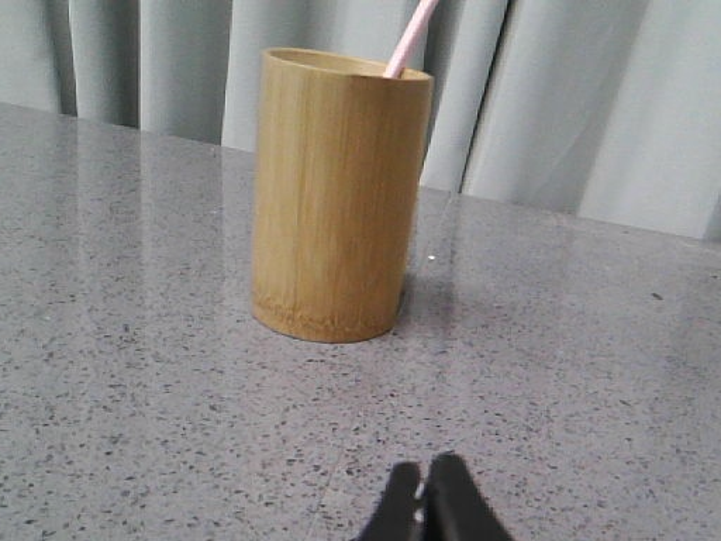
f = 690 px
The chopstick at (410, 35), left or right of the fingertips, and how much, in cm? left 1.2 cm
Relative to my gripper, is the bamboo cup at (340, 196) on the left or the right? left
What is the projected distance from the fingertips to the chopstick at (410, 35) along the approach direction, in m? 0.284 m
